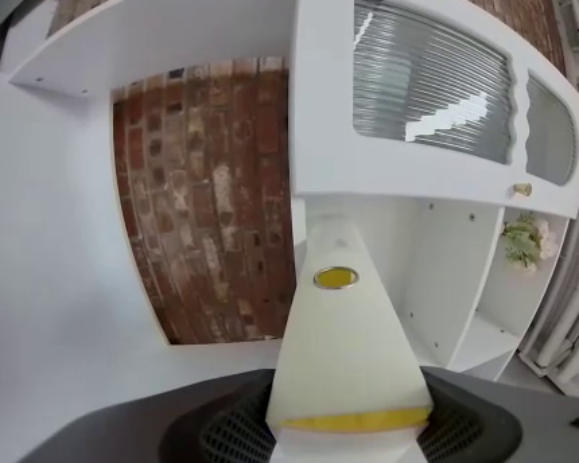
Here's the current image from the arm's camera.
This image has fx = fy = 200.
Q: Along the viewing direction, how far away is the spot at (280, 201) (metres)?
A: 0.543
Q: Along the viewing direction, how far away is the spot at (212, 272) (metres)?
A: 0.598
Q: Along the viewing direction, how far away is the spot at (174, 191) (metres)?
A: 0.543
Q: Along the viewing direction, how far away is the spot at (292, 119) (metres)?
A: 0.194
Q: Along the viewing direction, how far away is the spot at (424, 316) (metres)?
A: 0.420
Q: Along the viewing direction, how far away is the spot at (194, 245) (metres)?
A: 0.579
